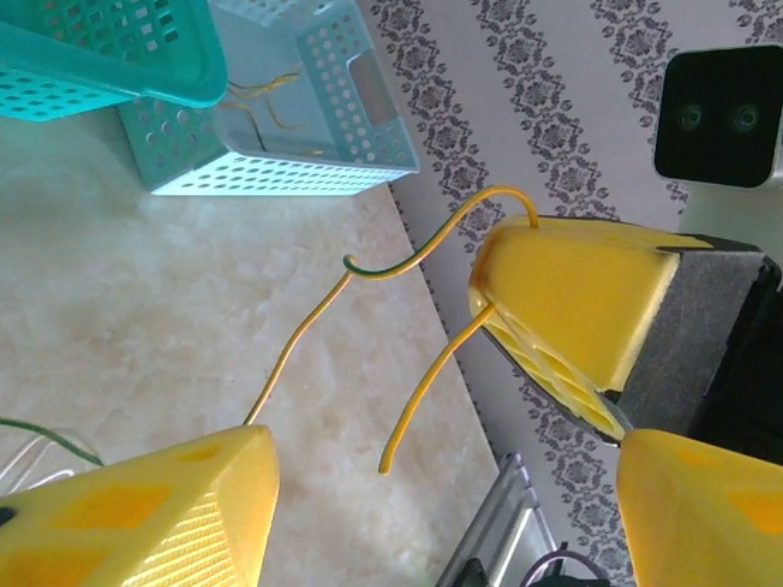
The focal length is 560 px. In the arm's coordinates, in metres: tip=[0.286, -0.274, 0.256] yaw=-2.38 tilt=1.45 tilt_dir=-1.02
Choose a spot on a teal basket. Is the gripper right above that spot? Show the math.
Teal basket: at (105, 14)
Where the gripper would land: left of the image
Error right in the image ≈ -0.089 m, after correcting for the viewing angle (in raw pixels, the point is right of the landing spot)
Error up in the image ≈ 0.272 m
Image right, in the arm's axes = (cos(yaw), sin(yaw)) = (cos(-2.38), sin(-2.38)) = (-0.724, -0.690)
Image up, in the arm's axes = (-sin(yaw), cos(yaw)) = (0.690, -0.724)
Move = error right * image right + error up * image up = -0.089 * (-0.724, -0.690) + 0.272 * (0.690, -0.724) = (0.252, -0.136) m
Goal = tip + move = (0.286, -0.274) + (0.252, -0.136) = (0.538, -0.410) m
Length of the move = sqrt(0.252^2 + (-0.136)^2) = 0.286 m
Lined up (within 0.02 m)? 0.286 >= 0.02, so no
